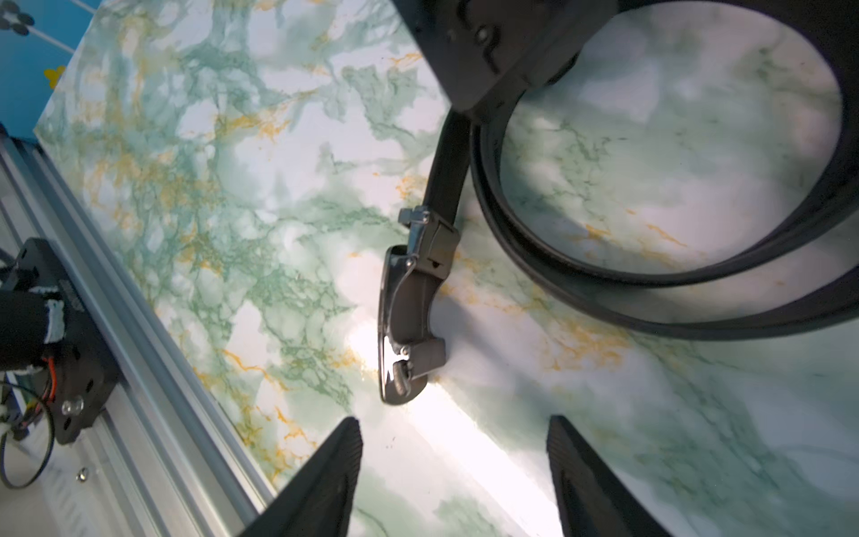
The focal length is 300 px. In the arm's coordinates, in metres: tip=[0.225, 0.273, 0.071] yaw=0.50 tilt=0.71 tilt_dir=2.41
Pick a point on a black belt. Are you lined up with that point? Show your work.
Black belt: at (431, 222)
Going straight down, the gripper lands at: (479, 394)
Error right in the picture ≈ -0.015 m
Error up in the picture ≈ 0.074 m
Picture right, in the arm's axes = (cos(yaw), sin(yaw)) = (cos(0.50), sin(0.50)) = (0.878, 0.479)
Picture up, in the arm's axes = (-sin(yaw), cos(yaw)) = (-0.479, 0.878)
Move = error right × picture right + error up × picture up = -0.015 × (0.878, 0.479) + 0.074 × (-0.479, 0.878) = (-0.049, 0.058) m
New position = tip + move = (0.225, 0.273) + (-0.049, 0.058) = (0.176, 0.331) m
Length of the move = √((-0.049)² + 0.058²) = 0.076 m
Lined up (within 0.02 m)? 0.076 ≥ 0.02, so no
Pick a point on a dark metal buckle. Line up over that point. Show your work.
Dark metal buckle: at (413, 353)
Going straight down, the gripper lands at: (479, 394)
Error right in the picture ≈ -0.026 m
Error up in the picture ≈ 0.020 m
Picture right, in the arm's axes = (cos(yaw), sin(yaw)) = (cos(0.50), sin(0.50)) = (0.878, 0.479)
Picture up, in the arm's axes = (-sin(yaw), cos(yaw)) = (-0.479, 0.878)
Move = error right × picture right + error up × picture up = -0.026 × (0.878, 0.479) + 0.020 × (-0.479, 0.878) = (-0.032, 0.005) m
New position = tip + move = (0.225, 0.273) + (-0.032, 0.005) = (0.193, 0.278) m
Length of the move = √((-0.032)² + 0.005²) = 0.032 m
Lined up already (within 0.02 m)? 0.032 ≥ 0.02, so no
